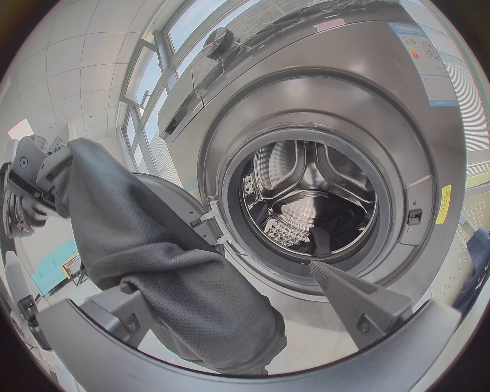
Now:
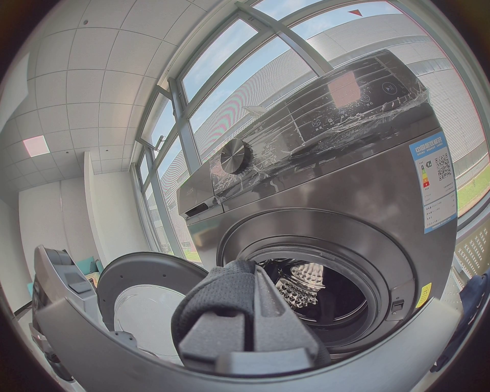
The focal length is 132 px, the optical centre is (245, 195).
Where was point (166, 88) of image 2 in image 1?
[151, 41]
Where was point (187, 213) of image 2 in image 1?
[167, 130]
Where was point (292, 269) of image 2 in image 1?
[283, 208]
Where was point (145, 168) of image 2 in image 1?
[131, 128]
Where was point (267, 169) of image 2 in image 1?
[249, 41]
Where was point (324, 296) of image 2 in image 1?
[317, 231]
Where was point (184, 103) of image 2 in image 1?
[170, 53]
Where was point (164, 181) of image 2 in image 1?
[152, 139]
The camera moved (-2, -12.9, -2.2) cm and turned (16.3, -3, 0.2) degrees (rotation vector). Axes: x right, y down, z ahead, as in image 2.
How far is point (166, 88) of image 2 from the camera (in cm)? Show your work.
Match in image 1: (151, 41)
Lens distortion: too large to triangulate
Depth by eye: about 154.9 cm
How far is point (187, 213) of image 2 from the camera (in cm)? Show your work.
Match in image 1: (167, 130)
Lens distortion: too large to triangulate
Depth by eye: about 36.4 cm
